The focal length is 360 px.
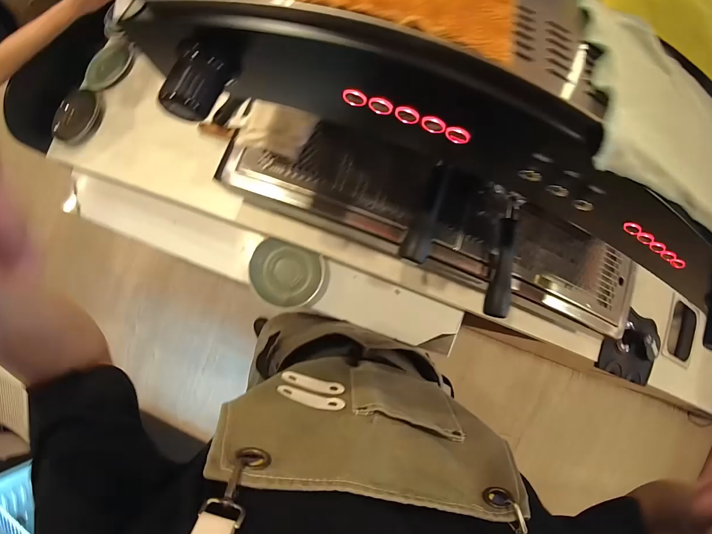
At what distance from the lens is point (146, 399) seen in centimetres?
142.4

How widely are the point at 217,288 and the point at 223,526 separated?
4.680 ft

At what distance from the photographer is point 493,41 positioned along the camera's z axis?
0.171 m

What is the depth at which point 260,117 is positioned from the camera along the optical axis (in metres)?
0.460

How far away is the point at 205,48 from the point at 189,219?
538 mm

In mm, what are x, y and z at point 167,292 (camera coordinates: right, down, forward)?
(-848, 115, 1448)

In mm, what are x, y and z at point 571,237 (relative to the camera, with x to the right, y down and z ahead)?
(349, -47, 493)

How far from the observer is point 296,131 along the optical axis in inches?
17.64

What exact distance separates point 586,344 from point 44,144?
1.308 metres

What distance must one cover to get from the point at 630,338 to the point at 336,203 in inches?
26.83

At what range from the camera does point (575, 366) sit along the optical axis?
4.846ft

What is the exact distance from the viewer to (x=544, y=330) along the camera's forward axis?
60.6 cm

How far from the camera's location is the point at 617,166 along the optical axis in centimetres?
17.2

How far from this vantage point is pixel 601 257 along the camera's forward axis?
1.602 ft

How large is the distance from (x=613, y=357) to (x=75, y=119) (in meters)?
1.317

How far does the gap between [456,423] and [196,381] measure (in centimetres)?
144.2

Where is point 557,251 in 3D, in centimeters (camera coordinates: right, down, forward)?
(31.6, -2.5, 48.9)

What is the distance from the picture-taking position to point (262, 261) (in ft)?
2.122
